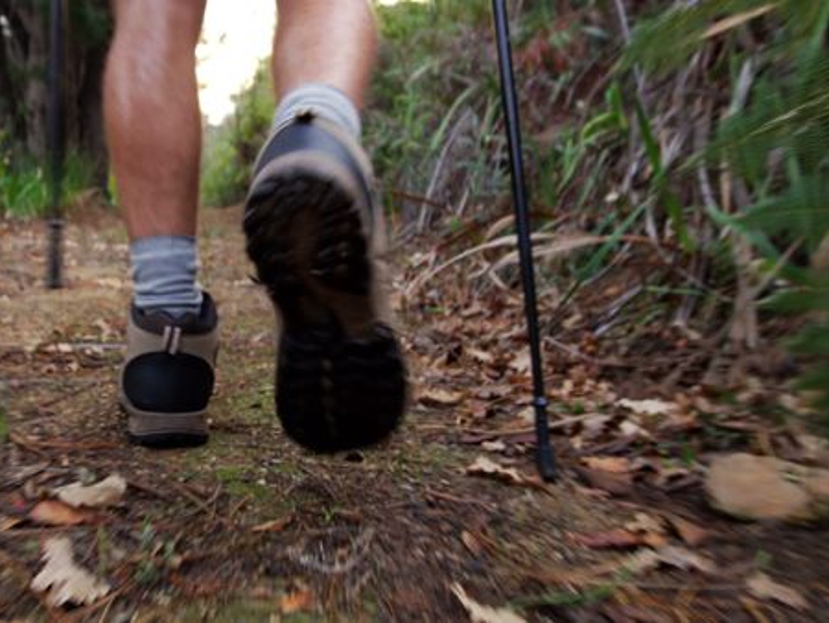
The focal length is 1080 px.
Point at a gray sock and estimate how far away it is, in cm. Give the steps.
Pixel: (321, 107)
Edge pixels: (282, 98), (360, 115)
Span in the image = sqrt((360 - 282)**2 + (115 - 98)**2) = 80 px
Actual span ~ 7.6 cm
Distance from the camera = focal length * actual span / span in the image = 1080 * 7.6 / 80 = 102.6 cm
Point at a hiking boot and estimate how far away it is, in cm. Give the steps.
Pixel: (325, 288)
Edge pixels: (299, 115), (350, 446)
Span in the image = sqrt((350 - 299)**2 + (446 - 115)**2) = 335 px
Actual span ~ 29.5 cm
Distance from the camera = focal length * actual span / span in the image = 1080 * 29.5 / 335 = 95.1 cm
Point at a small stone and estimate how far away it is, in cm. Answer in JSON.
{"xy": [774, 487], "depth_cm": 105.1}
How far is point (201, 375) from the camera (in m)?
1.22
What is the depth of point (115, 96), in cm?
117.9
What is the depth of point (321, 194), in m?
0.92
